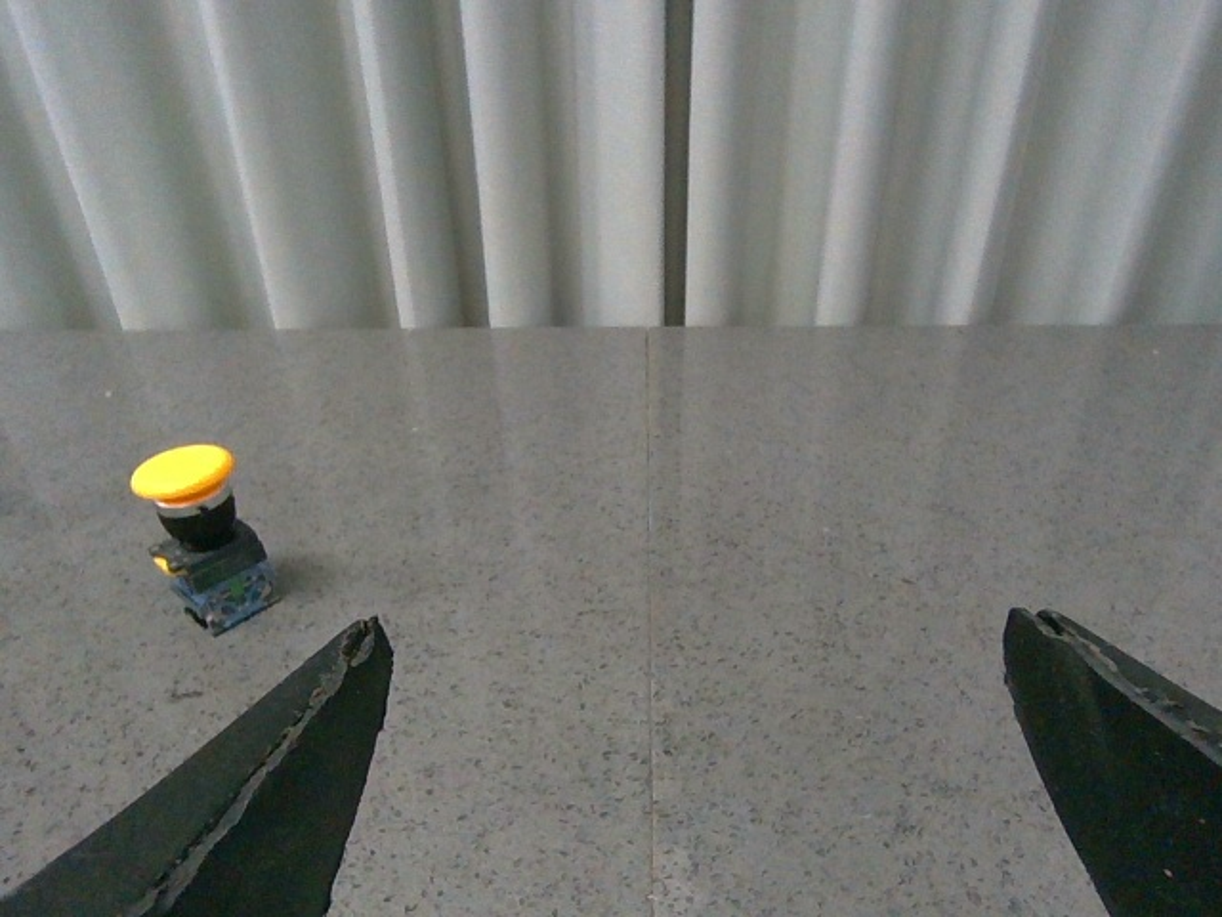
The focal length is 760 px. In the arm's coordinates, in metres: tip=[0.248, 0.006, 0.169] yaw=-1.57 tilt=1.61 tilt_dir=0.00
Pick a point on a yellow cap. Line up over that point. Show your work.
Yellow cap: at (188, 472)
Where the gripper would land: below the picture
Offset right in the picture ≈ -0.186 m
Offset up in the picture ≈ 0.197 m
Picture right, in the arm's axes = (cos(yaw), sin(yaw)) = (cos(-1.57), sin(-1.57)) = (0.001, -1.000)
Picture up, in the arm's axes = (-sin(yaw), cos(yaw)) = (1.000, 0.001)
Move = offset right × picture right + offset up × picture up = -0.186 × (0.001, -1.000) + 0.197 × (1.000, 0.001) = (0.197, 0.186) m
New position = tip + move = (0.248, 0.006) + (0.197, 0.186) = (0.445, 0.192) m
Distance to move = √(0.197² + 0.186²) = 0.271 m
Lined up before moving (within 0.02 m)? 0.271 ≥ 0.02, so no
